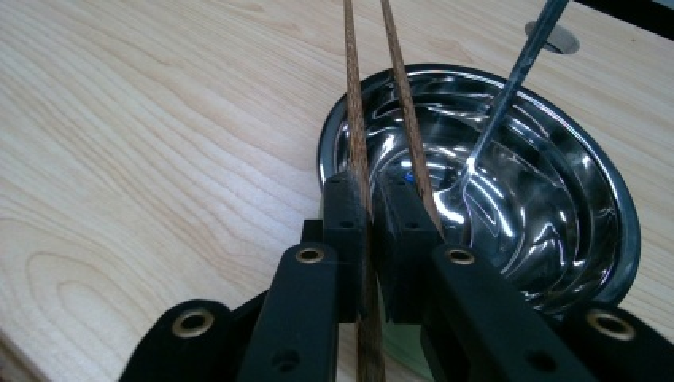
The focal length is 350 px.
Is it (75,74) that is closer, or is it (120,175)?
(120,175)

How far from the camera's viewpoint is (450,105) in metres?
0.191

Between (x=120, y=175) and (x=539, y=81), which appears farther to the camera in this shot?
(x=539, y=81)

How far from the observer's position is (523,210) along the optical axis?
0.585ft

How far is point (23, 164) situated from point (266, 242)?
0.138 metres

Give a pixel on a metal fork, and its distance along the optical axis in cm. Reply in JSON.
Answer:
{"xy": [509, 88], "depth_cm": 17.8}

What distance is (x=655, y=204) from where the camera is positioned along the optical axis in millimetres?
218

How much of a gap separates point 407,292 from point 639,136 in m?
0.275

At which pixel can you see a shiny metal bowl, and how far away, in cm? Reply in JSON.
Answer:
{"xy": [611, 198], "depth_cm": 15.1}

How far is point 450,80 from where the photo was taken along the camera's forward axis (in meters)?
0.185

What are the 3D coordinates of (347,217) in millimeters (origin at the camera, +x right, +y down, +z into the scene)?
(3, 6, 83)

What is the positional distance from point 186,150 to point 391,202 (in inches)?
5.96

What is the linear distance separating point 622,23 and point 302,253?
0.431 metres

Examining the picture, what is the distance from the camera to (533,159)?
0.180m

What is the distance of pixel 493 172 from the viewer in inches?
7.43

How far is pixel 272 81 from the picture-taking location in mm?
237

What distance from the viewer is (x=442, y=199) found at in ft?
0.593

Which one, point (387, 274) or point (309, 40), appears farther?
point (309, 40)

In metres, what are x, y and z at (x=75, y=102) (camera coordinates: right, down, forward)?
(-0.159, -0.054, 0.209)
